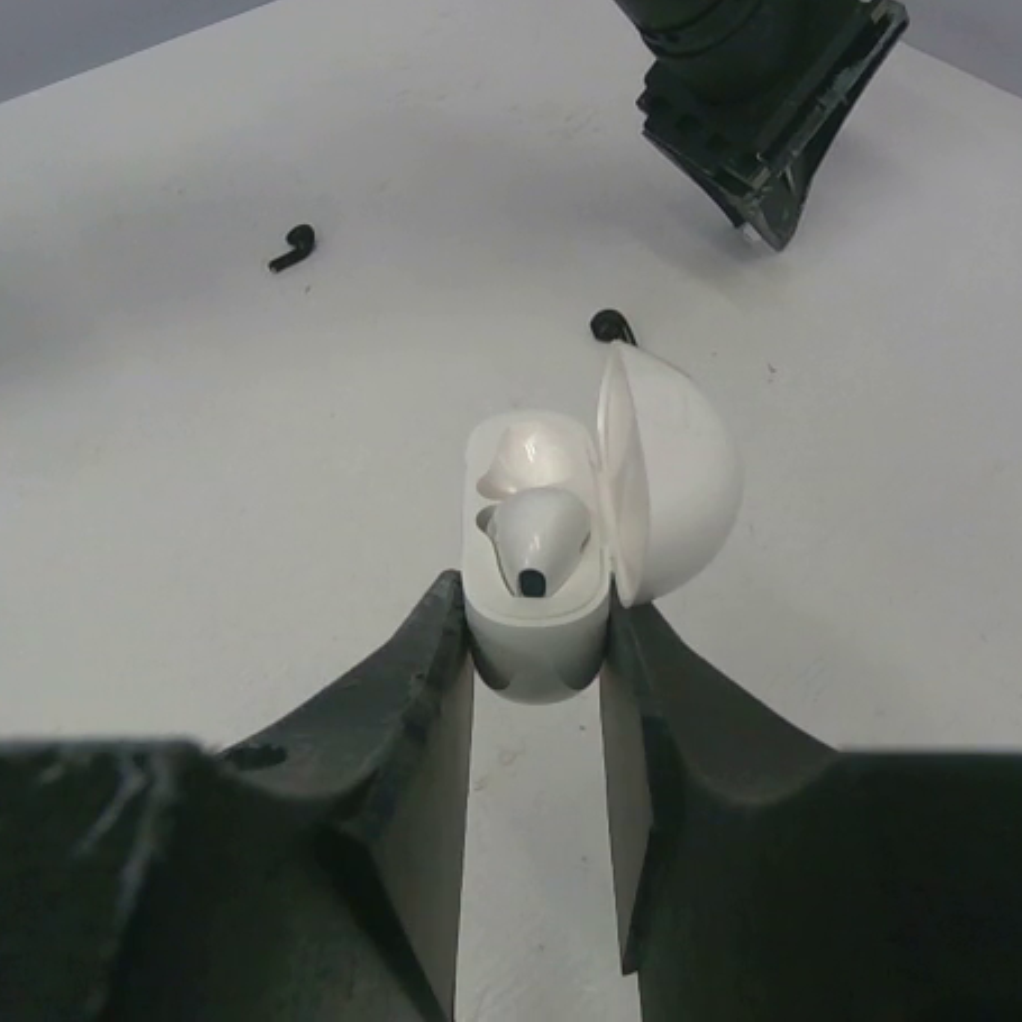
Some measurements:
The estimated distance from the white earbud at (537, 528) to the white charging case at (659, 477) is 18 mm.
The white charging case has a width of 44 mm.
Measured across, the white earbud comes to 13 mm.
